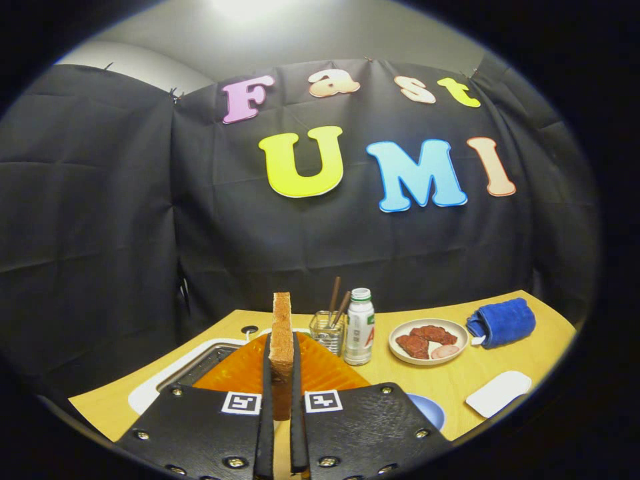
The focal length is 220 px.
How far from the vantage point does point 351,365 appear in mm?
417

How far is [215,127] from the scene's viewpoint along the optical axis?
0.817 metres

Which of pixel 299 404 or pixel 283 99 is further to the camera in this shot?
pixel 283 99

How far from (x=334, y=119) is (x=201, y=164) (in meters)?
0.605

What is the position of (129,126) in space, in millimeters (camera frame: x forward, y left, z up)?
(526, 764, 584)

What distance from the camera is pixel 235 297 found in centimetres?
80.6

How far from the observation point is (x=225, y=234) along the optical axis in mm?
788

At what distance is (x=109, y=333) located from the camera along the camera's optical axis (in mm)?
420

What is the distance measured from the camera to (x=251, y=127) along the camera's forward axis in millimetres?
801

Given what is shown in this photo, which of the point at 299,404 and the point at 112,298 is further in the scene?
the point at 112,298

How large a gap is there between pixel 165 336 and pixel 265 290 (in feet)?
1.691

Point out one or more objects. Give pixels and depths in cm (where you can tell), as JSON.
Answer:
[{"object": "white bottle", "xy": [360, 327], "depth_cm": 39.3}, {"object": "white toaster", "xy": [191, 373], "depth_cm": 20.0}, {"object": "rolled blue towel", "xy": [503, 323]}, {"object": "blue dish", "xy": [429, 408]}, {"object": "flat white tray", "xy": [499, 393]}, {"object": "wooden table", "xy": [451, 377]}]

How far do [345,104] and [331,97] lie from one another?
80 millimetres

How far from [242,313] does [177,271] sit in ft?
1.270

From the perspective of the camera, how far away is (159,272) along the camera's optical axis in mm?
711

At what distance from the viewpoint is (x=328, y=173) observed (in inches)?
30.10

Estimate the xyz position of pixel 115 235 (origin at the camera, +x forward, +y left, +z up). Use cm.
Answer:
(52.4, 71.6, 2.9)

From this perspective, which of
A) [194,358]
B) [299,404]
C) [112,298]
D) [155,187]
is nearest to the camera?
[299,404]
